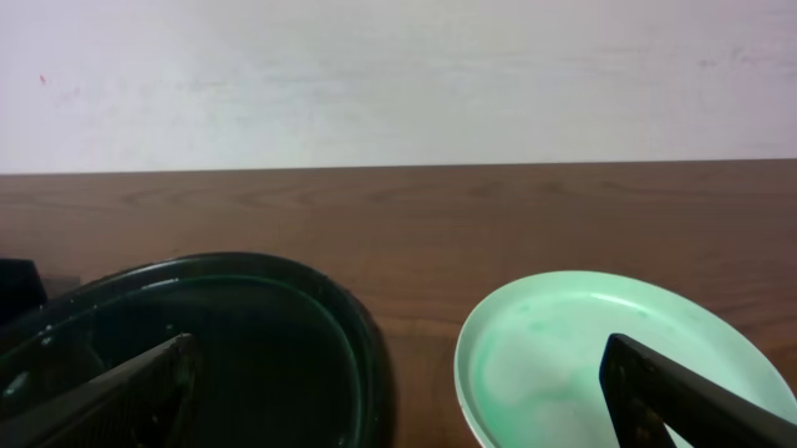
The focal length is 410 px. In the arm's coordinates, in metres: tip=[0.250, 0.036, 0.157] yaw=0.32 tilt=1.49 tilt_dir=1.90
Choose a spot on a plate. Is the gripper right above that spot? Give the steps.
Plate: at (538, 329)
Where the gripper would land: below the picture
Offset right in the picture ≈ 0.089 m
Offset up in the picture ≈ 0.158 m
Picture right, in the arm's axes = (cos(yaw), sin(yaw)) = (cos(0.32), sin(0.32)) = (0.949, 0.315)
Picture up, in the arm's axes = (-sin(yaw), cos(yaw)) = (-0.315, 0.949)
Move = offset right × picture right + offset up × picture up = 0.089 × (0.949, 0.315) + 0.158 × (-0.315, 0.949) = (0.035, 0.178) m
Goal = tip + move = (0.250, 0.036) + (0.035, 0.178) = (0.285, 0.214) m
Distance to move = √(0.035² + 0.178²) = 0.181 m
Lined up (within 0.02 m)? 0.181 ≥ 0.02, so no
